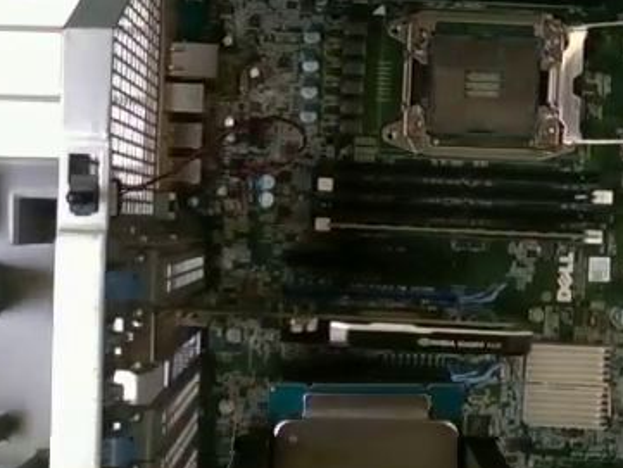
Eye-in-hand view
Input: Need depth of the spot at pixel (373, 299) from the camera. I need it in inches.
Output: 14.4 in
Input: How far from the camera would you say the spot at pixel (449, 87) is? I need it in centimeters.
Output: 36.3 cm
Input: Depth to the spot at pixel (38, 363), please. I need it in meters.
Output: 0.391 m
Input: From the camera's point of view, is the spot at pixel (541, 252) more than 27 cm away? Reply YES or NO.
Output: YES
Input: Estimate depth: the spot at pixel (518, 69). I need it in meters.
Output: 0.362 m
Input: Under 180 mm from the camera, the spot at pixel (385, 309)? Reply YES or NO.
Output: NO
